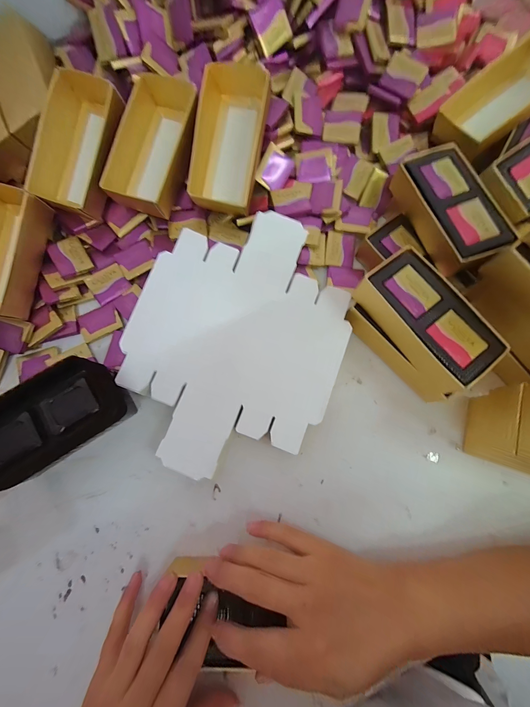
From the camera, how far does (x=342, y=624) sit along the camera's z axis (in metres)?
0.17

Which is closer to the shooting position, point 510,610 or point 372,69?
point 510,610

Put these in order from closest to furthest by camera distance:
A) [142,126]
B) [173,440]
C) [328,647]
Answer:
1. [328,647]
2. [173,440]
3. [142,126]

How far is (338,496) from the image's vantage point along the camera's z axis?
237 millimetres

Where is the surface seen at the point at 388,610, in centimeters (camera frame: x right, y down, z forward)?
(8.4, 17.6, 18.1)

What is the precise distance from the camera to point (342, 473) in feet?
0.80

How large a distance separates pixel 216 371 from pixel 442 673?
1.595ft

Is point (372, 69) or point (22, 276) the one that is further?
point (372, 69)

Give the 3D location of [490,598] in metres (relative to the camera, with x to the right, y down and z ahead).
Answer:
(0.163, 0.176, 0.190)

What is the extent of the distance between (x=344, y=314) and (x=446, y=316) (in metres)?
0.08

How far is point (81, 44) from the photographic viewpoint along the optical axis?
289mm

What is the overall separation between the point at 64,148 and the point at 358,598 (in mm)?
470

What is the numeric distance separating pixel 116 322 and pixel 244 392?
6.07 inches

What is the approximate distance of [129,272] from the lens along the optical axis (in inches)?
10.96

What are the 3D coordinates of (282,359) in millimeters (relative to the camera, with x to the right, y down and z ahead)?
(16, 6, 246)

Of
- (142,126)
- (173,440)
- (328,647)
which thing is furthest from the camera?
(142,126)

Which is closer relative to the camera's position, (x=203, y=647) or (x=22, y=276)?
(x=203, y=647)

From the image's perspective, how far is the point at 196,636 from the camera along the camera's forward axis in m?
0.18

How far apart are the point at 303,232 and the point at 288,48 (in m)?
0.21

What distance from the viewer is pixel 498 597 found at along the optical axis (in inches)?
7.45

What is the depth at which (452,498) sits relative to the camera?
23.5 cm

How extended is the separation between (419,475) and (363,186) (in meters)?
0.30

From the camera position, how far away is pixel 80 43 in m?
0.29
